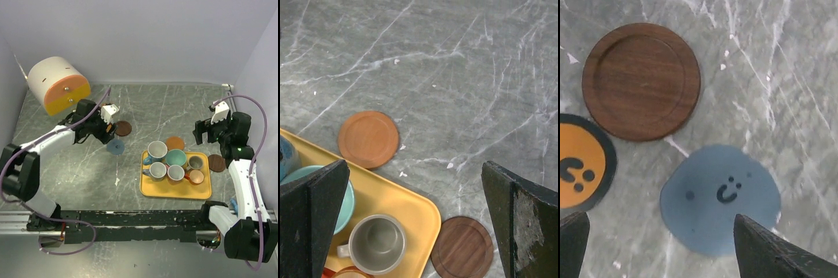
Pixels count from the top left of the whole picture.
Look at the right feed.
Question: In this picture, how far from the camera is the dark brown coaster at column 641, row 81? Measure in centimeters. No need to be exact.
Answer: roughly 23cm

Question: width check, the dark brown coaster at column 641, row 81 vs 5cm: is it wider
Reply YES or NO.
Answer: YES

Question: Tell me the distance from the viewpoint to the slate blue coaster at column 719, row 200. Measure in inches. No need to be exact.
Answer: roughly 9in

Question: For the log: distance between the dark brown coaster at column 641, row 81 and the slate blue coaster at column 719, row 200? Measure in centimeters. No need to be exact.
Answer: roughly 11cm

